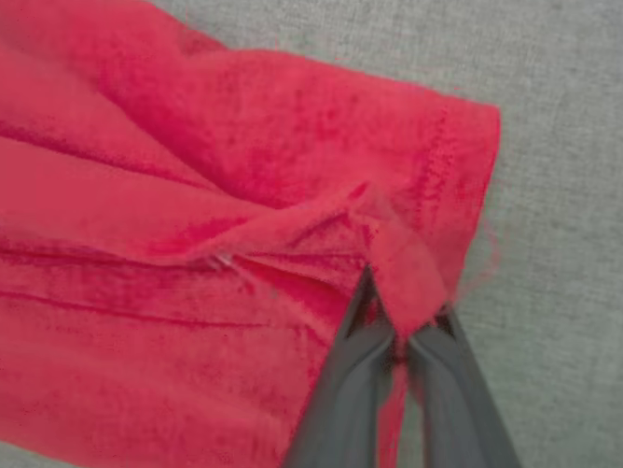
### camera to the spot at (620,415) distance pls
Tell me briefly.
Depth: 4.9 in.

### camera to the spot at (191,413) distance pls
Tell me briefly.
Depth: 5.7 in.

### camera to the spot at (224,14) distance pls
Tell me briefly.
Depth: 6.0 in.

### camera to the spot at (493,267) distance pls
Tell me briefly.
Depth: 5.2 in.

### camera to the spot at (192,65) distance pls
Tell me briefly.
Depth: 5.6 in.

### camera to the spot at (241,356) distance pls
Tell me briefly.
Depth: 5.6 in.

